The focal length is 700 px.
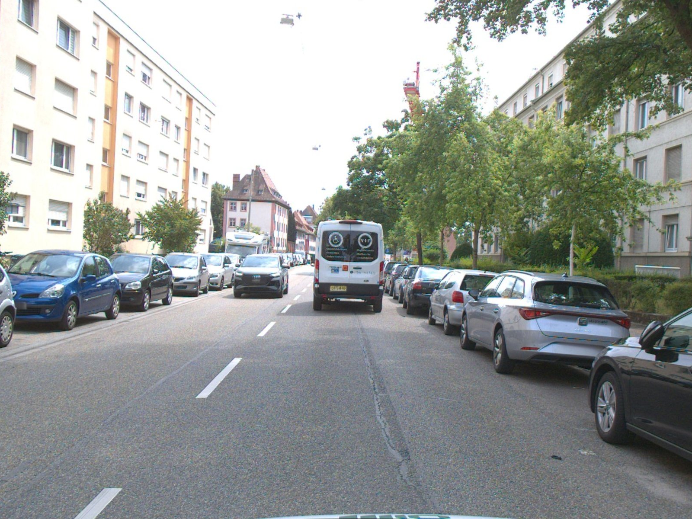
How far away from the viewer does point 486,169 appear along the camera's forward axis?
33.9 metres

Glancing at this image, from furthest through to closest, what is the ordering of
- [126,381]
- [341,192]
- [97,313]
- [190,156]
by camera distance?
[190,156]
[341,192]
[97,313]
[126,381]

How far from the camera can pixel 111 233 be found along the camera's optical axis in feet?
136

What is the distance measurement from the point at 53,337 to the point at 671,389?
36.2ft

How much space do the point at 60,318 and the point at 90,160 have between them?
3255 centimetres

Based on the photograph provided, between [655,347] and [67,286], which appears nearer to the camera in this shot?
[655,347]

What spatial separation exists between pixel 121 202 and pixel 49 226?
15990 millimetres

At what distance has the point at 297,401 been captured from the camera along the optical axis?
732 centimetres

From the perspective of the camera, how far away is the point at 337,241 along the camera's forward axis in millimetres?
18848

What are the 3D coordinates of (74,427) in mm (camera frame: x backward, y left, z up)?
(-6320, 2435, -1441)

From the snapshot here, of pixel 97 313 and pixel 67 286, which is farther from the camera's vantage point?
pixel 97 313

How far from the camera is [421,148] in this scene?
124 feet

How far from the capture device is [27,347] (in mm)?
11480

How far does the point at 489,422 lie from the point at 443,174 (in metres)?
33.9

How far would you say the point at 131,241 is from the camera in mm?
43237

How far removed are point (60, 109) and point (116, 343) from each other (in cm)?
2508

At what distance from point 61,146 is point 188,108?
31997mm

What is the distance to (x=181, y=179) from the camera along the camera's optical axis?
6298 centimetres

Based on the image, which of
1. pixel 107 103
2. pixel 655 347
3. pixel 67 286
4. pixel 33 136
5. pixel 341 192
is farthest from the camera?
pixel 341 192

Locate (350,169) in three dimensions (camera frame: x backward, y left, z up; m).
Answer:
(-62.05, -0.40, 7.61)

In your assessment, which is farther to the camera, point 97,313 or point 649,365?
point 97,313

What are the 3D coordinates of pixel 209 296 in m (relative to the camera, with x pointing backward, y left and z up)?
(-27.95, 5.44, -1.41)

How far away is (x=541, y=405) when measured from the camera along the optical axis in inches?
307
